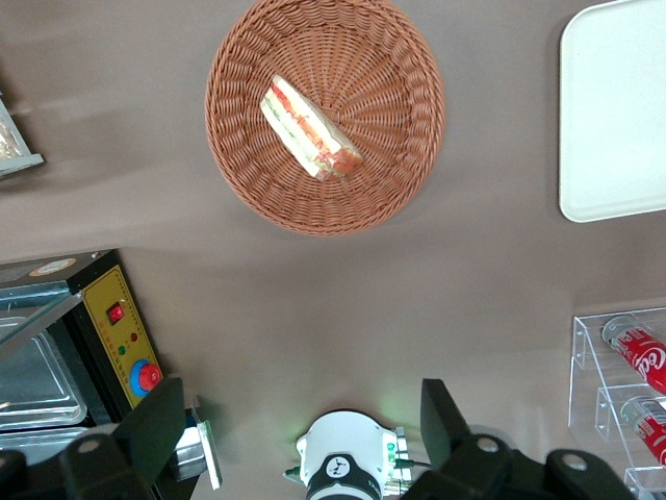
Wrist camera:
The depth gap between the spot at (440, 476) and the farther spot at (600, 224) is 48.0 centimeters.
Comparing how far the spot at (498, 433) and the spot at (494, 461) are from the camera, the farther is the spot at (498, 433).
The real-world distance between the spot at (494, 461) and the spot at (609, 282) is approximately 62.4 centimeters.
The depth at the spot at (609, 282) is 59.9 centimeters.
